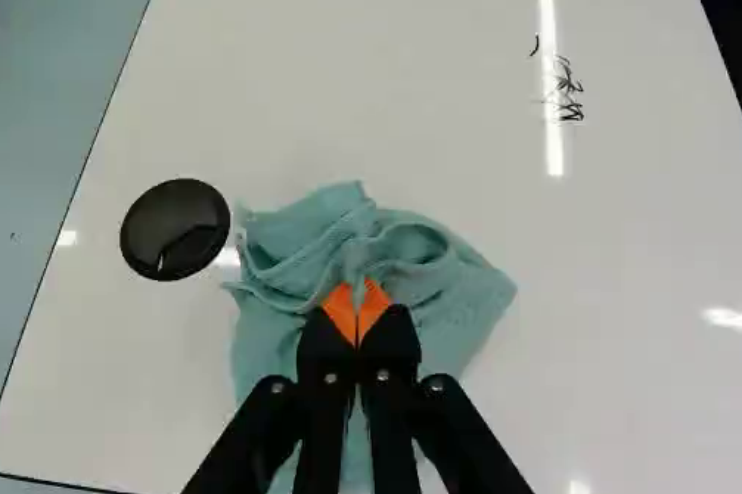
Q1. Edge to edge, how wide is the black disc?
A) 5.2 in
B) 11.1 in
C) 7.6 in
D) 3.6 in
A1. D)

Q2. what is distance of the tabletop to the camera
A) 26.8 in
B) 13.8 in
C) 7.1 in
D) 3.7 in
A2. B)

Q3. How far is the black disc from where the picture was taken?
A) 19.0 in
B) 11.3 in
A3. B)

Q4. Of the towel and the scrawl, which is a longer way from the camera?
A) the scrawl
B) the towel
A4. A)

